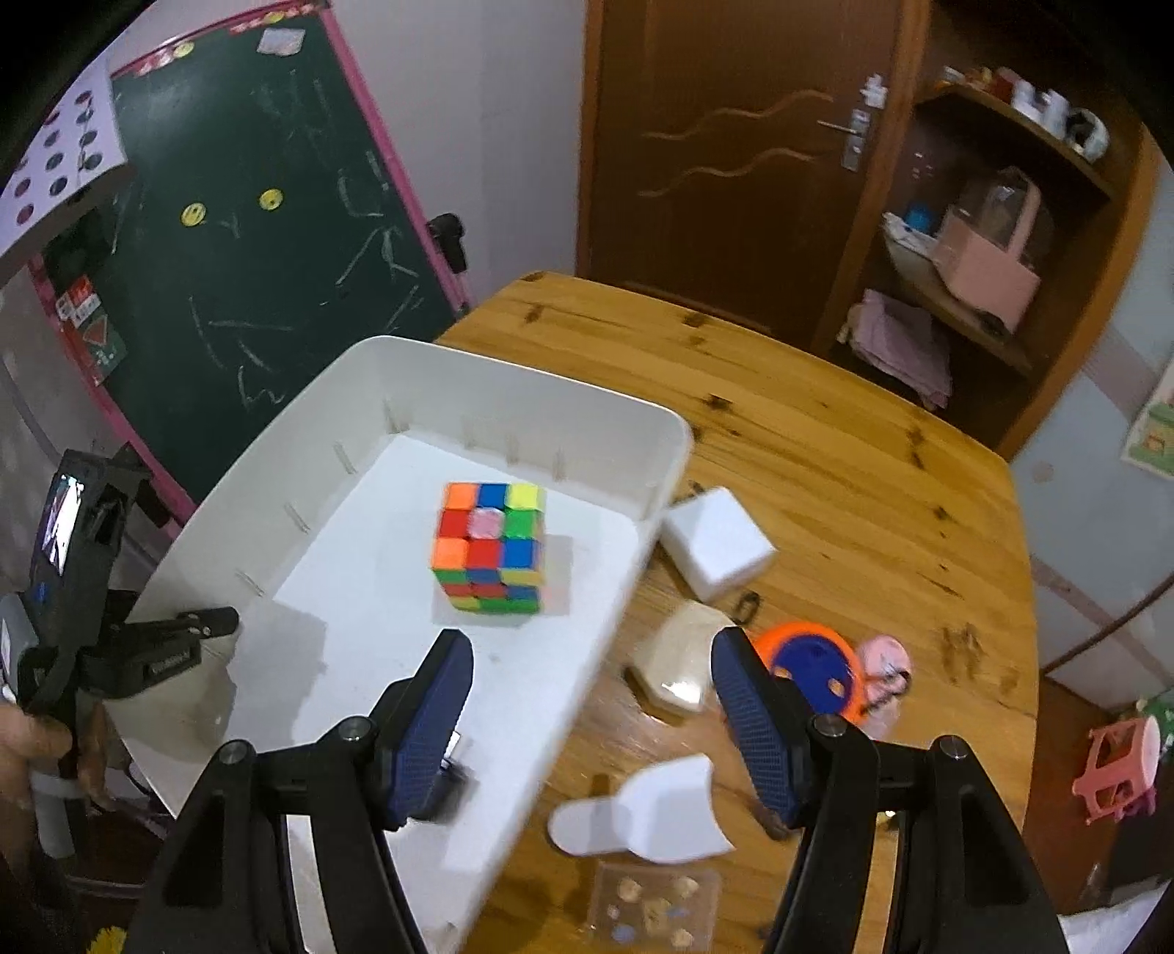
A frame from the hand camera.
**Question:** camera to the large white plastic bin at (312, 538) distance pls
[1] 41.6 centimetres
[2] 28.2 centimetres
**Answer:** 2

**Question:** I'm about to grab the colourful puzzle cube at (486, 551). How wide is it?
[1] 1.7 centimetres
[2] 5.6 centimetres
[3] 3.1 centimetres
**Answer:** 2

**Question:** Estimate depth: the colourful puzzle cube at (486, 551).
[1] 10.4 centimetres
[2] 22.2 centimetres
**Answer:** 2

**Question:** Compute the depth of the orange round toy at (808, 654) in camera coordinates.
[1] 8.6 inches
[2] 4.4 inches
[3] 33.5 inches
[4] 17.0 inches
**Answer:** 1

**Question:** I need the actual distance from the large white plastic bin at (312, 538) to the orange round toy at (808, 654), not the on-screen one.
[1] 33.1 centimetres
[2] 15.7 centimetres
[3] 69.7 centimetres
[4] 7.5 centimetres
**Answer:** 1

